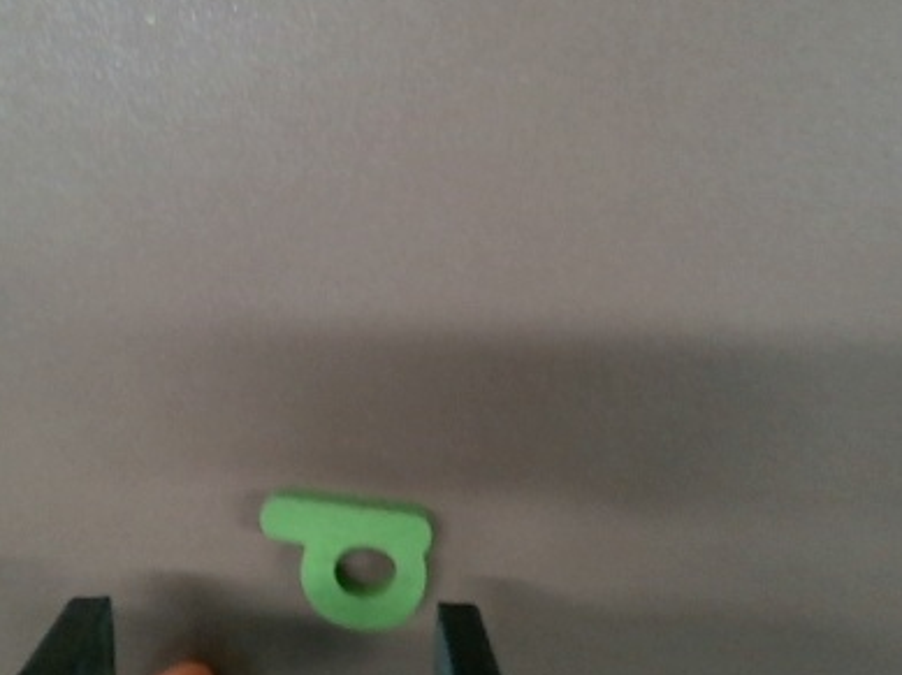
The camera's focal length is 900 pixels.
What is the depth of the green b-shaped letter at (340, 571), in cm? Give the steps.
True size ≈ 2.4 cm
Opposite edges: (334, 622), (350, 498)
Apparent size = sqrt((350 - 334)^2 + (622 - 498)^2) = 125 px
Distance = focal length * true size / apparent size = 900 * 2.4 / 125 = 17.3 cm
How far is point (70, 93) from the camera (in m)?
0.168
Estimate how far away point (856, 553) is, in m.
0.173
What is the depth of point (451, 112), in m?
0.166
